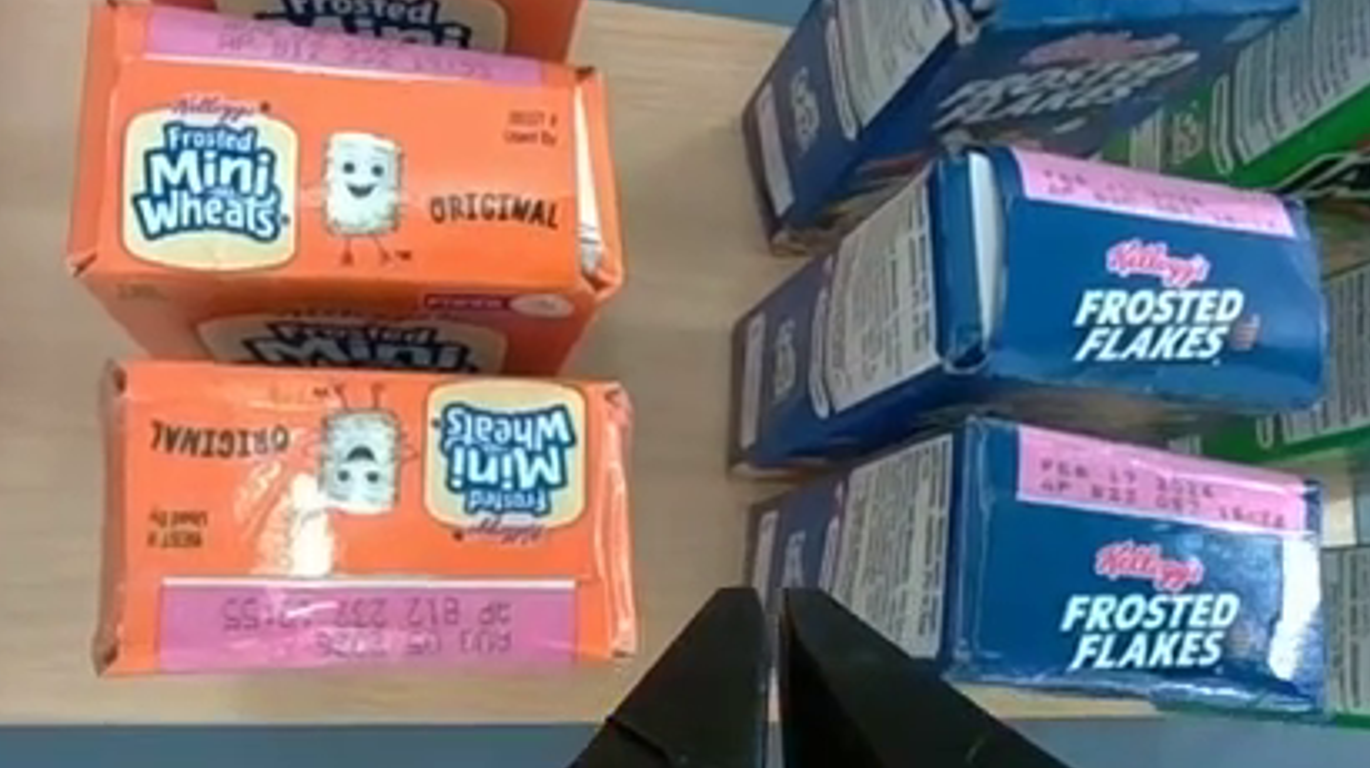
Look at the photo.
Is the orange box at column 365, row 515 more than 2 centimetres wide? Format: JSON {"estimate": true}
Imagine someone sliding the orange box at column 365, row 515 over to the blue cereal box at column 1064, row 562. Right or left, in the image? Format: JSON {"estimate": "right"}
